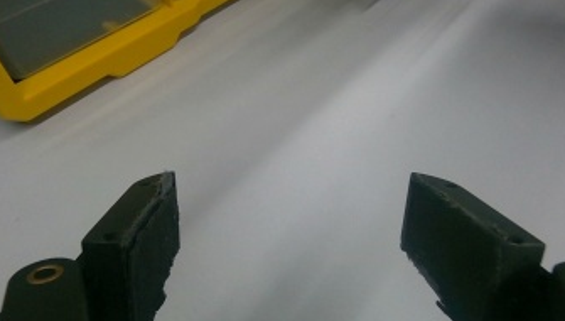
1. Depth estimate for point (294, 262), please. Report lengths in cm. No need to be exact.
Its depth is about 19 centimeters.
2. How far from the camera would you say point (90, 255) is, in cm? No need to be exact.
7 centimeters.
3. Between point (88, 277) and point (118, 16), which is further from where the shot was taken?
Point (118, 16) is the farther one.
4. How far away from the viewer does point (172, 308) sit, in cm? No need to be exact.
It's roughly 17 centimeters from the lens.
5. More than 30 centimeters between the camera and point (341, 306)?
no
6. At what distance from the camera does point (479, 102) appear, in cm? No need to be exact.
Point (479, 102) sits about 27 centimeters away.
